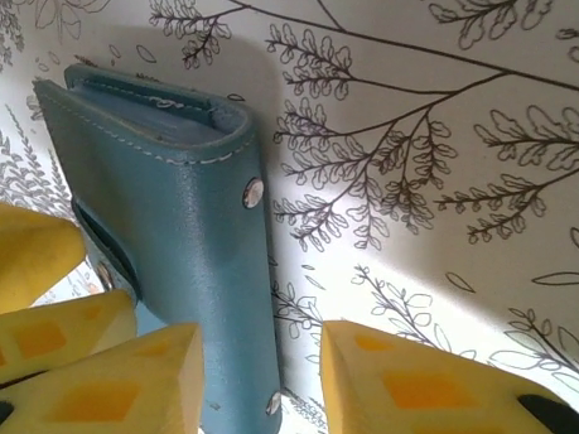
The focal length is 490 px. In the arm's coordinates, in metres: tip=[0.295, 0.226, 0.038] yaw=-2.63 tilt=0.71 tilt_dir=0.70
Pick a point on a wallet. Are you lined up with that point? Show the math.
Wallet: pixel (189, 232)
Spot straight below the gripper: (339, 263)
Error right in the image: about -0.023 m
Error up in the image: about 0.013 m
Image right, in the arm's axes = (cos(yaw), sin(yaw)) = (cos(-2.63), sin(-2.63)) = (-0.872, -0.490)
Image up, in the arm's axes = (-sin(yaw), cos(yaw)) = (0.490, -0.872)
Move = error right * image right + error up * image up = -0.023 * (-0.872, -0.490) + 0.013 * (0.490, -0.872) = (0.026, 0.000) m
New position = tip + move = (0.295, 0.226) + (0.026, 0.000) = (0.321, 0.226) m
Length of the move = sqrt(0.026^2 + 0.000^2) = 0.026 m
Lined up (within 0.02 m)? 0.026 >= 0.02, so no
